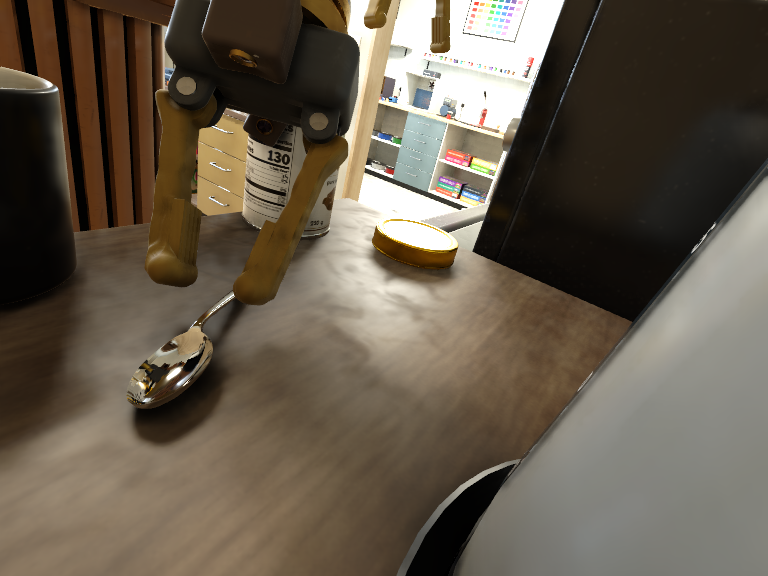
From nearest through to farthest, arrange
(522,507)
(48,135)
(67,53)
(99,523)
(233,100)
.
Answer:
(522,507)
(99,523)
(48,135)
(233,100)
(67,53)

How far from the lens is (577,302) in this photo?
357 mm

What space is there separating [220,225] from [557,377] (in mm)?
277

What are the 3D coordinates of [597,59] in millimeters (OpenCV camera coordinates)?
(190, -204, 347)

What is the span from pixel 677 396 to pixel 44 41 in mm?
668

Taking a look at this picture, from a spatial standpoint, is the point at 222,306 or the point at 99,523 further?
the point at 222,306

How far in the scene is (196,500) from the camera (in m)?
0.127

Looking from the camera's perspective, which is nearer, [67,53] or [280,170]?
[280,170]

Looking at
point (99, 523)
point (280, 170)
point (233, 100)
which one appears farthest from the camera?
point (280, 170)

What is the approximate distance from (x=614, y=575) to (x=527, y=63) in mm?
4848

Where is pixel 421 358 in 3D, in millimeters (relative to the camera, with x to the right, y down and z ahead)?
(22, 41, 225)

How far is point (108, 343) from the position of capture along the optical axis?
0.585ft

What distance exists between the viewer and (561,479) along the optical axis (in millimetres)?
63

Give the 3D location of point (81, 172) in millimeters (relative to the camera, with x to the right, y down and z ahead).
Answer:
(-438, -167, 563)

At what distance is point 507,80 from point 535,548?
4.970 metres

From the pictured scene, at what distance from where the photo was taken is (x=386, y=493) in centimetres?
14.5

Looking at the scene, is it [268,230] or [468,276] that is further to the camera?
[468,276]

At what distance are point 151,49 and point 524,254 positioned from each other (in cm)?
59.1

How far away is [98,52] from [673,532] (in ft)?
2.344

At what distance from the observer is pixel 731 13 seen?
294mm

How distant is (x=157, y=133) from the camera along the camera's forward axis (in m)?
0.613

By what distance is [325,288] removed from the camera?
0.270 metres

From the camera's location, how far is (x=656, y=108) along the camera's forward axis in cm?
33.3
